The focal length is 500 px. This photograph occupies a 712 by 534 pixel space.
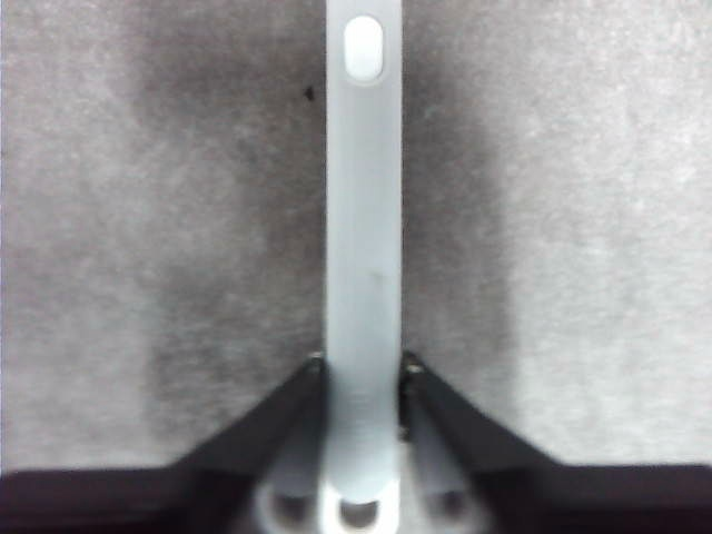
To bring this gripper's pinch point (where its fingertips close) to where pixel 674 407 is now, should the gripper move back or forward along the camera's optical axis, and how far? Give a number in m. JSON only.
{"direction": "forward", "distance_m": 0.018}

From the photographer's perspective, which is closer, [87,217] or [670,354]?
[87,217]

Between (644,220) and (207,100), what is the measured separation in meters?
0.133

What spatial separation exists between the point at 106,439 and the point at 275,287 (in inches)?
2.18

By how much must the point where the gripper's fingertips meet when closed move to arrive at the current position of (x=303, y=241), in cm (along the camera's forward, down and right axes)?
(0.5, -3.4, -1.7)

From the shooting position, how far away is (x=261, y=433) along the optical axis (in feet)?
0.293

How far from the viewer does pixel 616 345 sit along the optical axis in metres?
0.149

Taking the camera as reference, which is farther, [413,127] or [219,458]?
[413,127]

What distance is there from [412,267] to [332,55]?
0.059 meters

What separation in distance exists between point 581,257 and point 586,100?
0.048 m

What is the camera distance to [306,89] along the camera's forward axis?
0.142m

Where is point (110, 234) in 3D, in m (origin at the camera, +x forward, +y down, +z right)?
(0.130, -0.009, -0.065)

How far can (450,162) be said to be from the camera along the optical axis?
146mm

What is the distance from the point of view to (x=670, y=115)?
0.159 m

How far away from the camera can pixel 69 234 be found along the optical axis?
12.8 centimetres

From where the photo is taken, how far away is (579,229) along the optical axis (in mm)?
151

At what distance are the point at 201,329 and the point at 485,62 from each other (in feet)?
0.366

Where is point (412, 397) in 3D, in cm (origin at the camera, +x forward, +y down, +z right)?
(11.1, 2.9, 1.0)

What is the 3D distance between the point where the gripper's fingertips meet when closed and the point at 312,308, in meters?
0.021

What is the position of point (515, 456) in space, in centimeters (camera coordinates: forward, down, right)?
(8.1, 3.0, 2.4)

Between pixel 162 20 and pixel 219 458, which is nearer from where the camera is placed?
pixel 219 458

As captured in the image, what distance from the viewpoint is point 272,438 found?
0.287 ft

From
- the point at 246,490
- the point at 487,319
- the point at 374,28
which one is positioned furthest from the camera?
the point at 487,319

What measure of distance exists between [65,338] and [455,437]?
0.324 feet

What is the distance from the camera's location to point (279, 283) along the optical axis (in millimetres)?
135

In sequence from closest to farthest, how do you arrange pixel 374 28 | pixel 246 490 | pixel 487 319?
pixel 246 490, pixel 374 28, pixel 487 319

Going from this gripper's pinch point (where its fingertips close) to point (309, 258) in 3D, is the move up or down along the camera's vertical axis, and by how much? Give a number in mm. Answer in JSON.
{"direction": "up", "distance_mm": 29}
